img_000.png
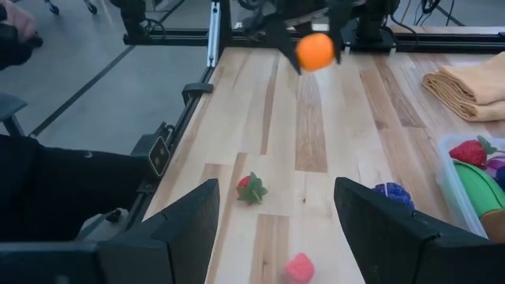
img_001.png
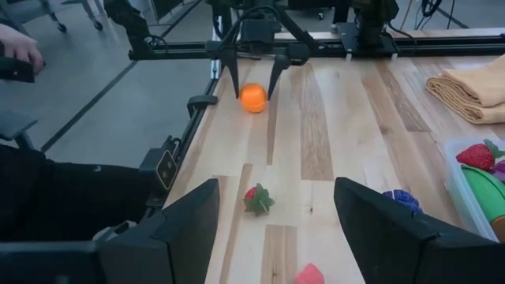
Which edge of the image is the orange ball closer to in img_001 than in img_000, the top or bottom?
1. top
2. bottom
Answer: 2
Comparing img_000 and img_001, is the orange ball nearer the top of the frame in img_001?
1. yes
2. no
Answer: 2
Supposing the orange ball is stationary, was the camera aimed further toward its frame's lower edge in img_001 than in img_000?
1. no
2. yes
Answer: 1
